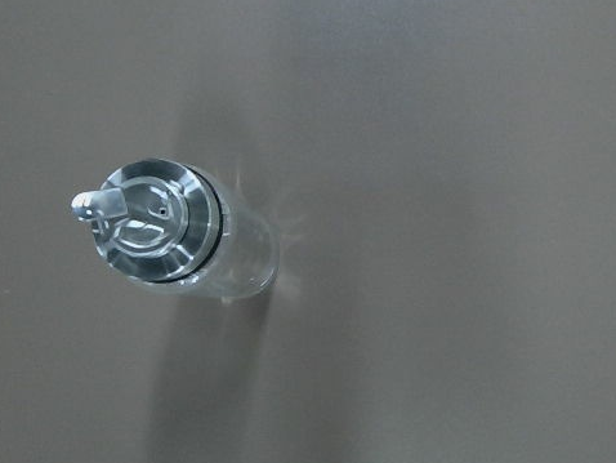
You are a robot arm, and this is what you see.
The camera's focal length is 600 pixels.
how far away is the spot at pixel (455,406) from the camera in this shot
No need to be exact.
39 cm.
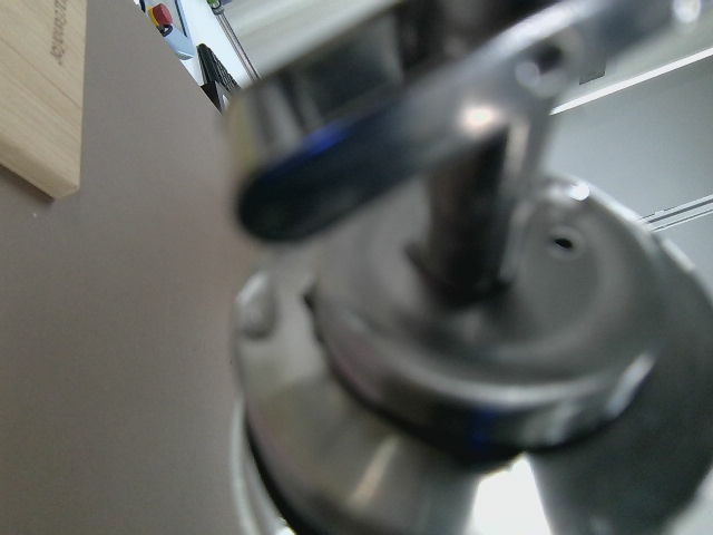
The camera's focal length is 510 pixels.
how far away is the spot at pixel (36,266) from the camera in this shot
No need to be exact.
27 cm.
